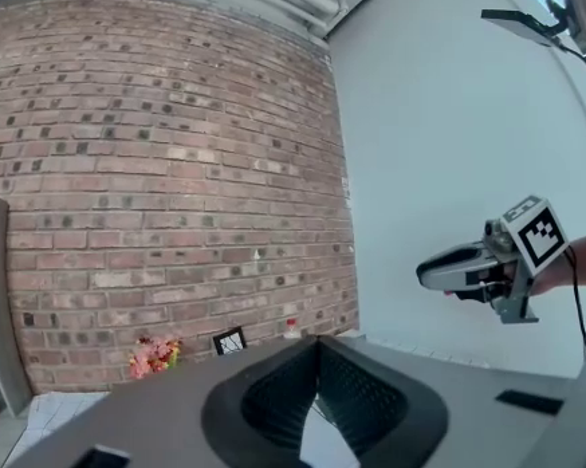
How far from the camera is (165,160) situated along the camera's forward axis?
0.619 metres

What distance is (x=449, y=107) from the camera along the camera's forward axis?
57.4 centimetres

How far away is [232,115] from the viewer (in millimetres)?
755

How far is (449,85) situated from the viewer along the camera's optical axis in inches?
21.92

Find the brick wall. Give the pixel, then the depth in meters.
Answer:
[152,160], 0.595 meters

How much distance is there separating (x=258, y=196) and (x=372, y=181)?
55.1cm

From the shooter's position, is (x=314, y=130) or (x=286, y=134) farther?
(x=314, y=130)

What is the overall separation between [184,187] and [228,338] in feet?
1.723

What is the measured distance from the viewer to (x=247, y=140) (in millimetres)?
781

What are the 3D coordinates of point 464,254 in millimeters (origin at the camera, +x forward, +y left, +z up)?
(237, -251, -30)

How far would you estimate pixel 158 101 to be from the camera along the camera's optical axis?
60.9 cm

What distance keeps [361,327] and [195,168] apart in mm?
1059

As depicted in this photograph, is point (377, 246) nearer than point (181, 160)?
No

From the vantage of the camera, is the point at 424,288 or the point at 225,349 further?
the point at 424,288

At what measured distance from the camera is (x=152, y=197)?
1.933 ft

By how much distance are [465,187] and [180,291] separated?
1031 millimetres

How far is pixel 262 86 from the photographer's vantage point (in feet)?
2.759

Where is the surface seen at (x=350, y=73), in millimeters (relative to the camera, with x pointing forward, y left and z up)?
(1009, -329, 983)
